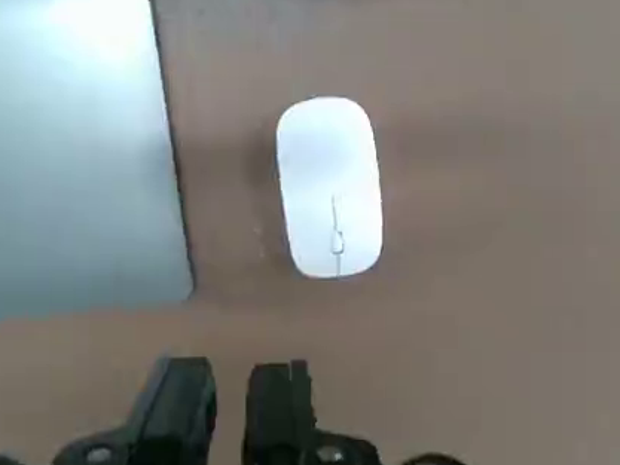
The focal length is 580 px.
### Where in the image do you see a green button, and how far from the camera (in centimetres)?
This photo doesn't show any green button.

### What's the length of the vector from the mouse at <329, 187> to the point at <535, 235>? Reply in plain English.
Taking depth into account, the mouse at <329, 187> and the point at <535, 235> are 14.1 centimetres apart.

